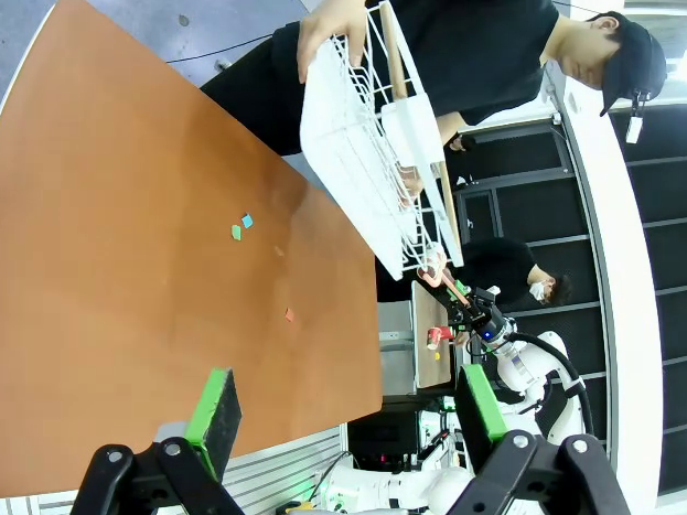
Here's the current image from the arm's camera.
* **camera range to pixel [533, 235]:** 307.2 centimetres
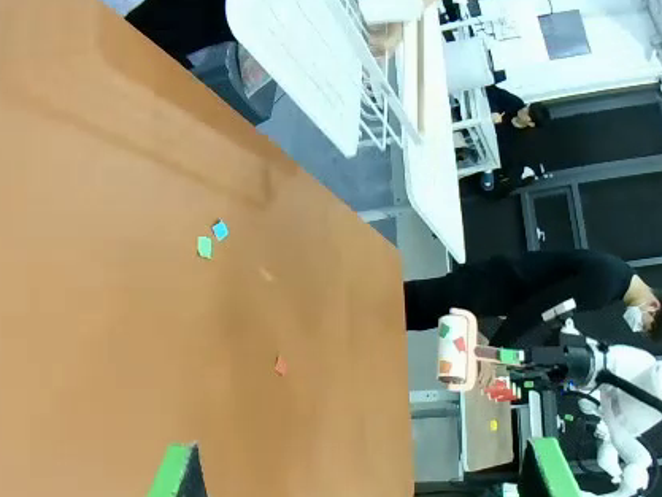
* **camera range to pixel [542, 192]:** 333.1 centimetres
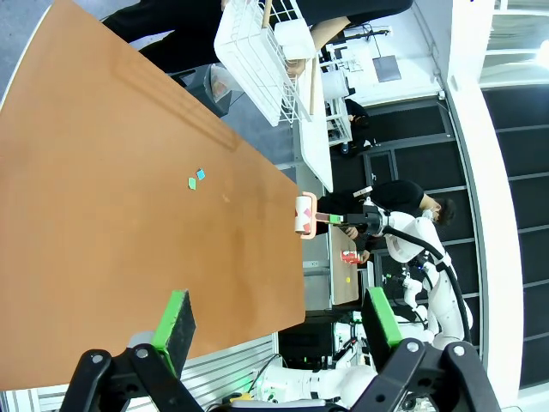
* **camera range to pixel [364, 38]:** 328.8 centimetres
